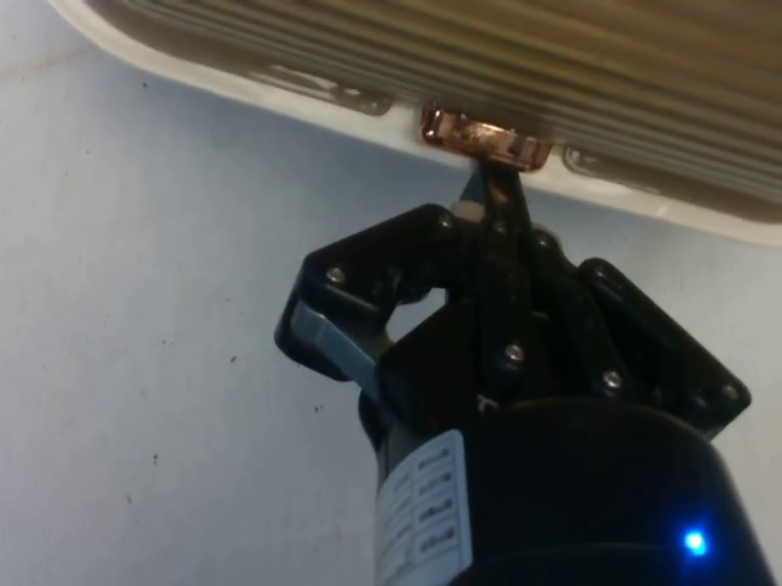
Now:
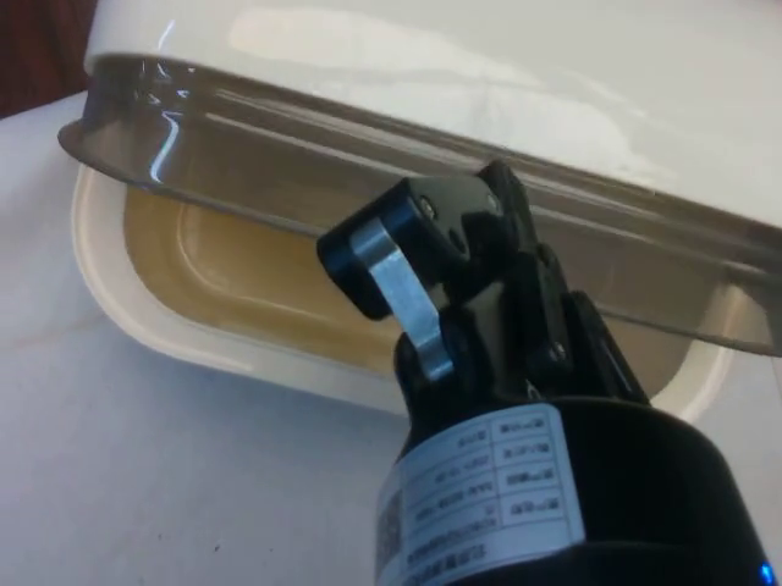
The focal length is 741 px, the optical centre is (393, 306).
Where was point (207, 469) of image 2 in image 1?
[218, 262]
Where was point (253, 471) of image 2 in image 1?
[276, 268]
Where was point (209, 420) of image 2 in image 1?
[219, 201]
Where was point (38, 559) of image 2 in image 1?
[18, 361]
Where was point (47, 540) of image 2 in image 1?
[26, 339]
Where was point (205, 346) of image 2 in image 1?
[194, 64]
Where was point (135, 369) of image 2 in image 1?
[119, 128]
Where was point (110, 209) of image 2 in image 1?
out of view
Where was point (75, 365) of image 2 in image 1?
[40, 120]
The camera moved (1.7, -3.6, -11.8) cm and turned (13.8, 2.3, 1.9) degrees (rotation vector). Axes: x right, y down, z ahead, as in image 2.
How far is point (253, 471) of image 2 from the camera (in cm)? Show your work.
In image 1: (276, 268)
Lens distortion: small
With the camera's turn undone = (276, 268) rotated by (-13.8, -2.3, -1.9) degrees = (245, 453)
Parallax in y = 453 - 471 = -18 px
Pixels from centre = 453 - 306 = 147 px
Depth = (focal length * move down - pixels from centre * move ahead) / parallax = (741 * (-3.6) - 147 * (-11.8)) / (-18) = (-2667.6 - (-1734.6)) / (-18) = -933 / (-18) = 51.8 cm
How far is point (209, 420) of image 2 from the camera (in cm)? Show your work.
In image 1: (219, 201)
Lens distortion: small
With the camera's turn undone = (219, 201) rotated by (-13.8, -2.3, -1.9) degrees = (188, 387)
Parallax in y = 387 - 420 = -33 px
Pixels from centre = 387 - 306 = 81 px
Depth = (focal length * move down - pixels from centre * move ahead) / parallax = (741 * (-3.6) - 81 * (-11.8)) / (-33) = (-2667.6 - (-955.8)) / (-33) = -1711.8 / (-33) = 51.9 cm
